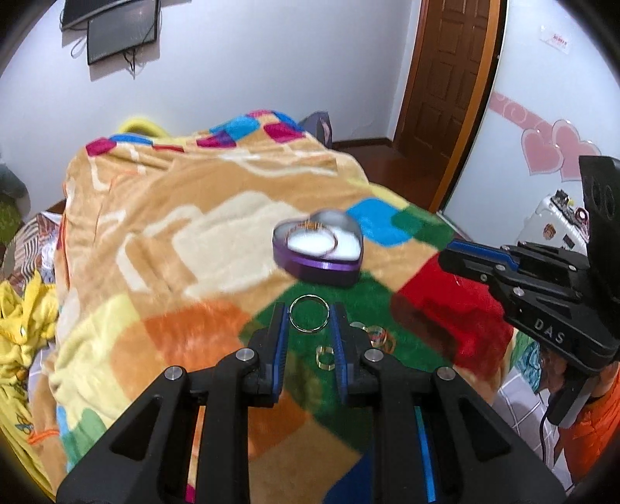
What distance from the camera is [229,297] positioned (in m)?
0.218

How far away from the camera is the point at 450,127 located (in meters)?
1.417

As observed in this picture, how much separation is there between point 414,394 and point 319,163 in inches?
20.96

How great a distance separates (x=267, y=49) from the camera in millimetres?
1004

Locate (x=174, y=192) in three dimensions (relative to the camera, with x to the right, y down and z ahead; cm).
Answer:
(-20.4, -8.6, 30.9)

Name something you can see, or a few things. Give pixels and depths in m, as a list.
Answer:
- patchwork fleece blanket (162,240): 0.264 m

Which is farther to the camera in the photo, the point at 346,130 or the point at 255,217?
the point at 346,130

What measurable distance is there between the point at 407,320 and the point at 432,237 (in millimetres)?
154

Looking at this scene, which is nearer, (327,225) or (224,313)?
(224,313)

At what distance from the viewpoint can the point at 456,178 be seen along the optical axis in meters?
1.036

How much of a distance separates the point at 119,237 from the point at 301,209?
27.0cm

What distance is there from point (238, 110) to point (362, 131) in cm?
110.9

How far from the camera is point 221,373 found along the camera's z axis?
6.6 centimetres

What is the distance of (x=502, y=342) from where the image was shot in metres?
0.190

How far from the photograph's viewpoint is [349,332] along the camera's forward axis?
96 millimetres

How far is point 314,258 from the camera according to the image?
227 millimetres

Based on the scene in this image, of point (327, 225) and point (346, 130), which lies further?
point (346, 130)

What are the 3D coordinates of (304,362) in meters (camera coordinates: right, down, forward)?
(-0.005, 0.091, 0.179)
